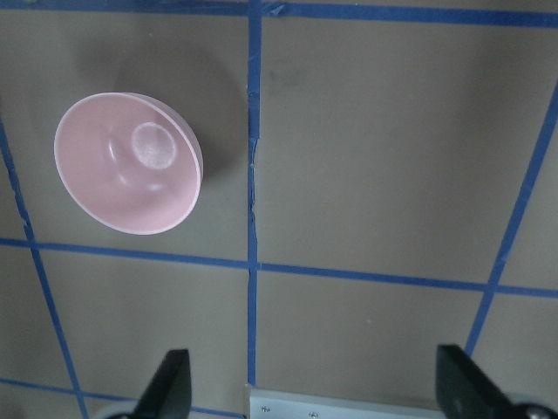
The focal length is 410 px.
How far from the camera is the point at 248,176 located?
368 mm

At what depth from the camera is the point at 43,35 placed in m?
0.33

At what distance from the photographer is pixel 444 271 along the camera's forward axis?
38.9 centimetres

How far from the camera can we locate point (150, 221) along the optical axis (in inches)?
13.95

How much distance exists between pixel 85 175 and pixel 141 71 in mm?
101

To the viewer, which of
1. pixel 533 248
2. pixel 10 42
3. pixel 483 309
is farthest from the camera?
pixel 483 309

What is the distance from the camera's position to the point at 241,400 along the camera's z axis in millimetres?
512

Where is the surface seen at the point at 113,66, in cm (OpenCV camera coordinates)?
(-13.8, -12.0, 33.7)

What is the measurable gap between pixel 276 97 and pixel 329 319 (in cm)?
23.9

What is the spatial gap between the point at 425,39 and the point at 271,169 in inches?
6.27

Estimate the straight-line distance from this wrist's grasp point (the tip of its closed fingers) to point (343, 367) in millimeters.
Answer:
333

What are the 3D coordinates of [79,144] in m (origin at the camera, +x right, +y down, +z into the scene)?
(-0.166, -0.055, 0.335)

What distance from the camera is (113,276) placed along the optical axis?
443 mm

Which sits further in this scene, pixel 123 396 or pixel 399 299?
pixel 123 396

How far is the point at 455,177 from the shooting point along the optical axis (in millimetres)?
343

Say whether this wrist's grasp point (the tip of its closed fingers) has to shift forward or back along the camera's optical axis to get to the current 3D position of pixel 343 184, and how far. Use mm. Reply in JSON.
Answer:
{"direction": "forward", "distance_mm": 199}

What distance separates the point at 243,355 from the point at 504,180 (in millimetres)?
332

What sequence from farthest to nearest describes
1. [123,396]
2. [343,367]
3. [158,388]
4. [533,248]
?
[123,396]
[343,367]
[533,248]
[158,388]

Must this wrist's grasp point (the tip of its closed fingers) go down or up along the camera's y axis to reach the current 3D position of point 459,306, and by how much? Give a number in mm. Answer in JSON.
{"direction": "down", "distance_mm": 39}

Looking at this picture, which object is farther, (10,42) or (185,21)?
(10,42)

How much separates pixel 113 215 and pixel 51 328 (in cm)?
24.1

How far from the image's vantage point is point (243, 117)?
0.34m

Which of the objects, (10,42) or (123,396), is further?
(123,396)

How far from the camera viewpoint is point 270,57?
31.7cm

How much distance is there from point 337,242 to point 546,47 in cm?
22.4

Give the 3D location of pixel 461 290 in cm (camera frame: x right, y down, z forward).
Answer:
(17.8, 7.8, 39.7)

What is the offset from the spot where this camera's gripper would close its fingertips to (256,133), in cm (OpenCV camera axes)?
(-3.2, -12.4, 18.8)
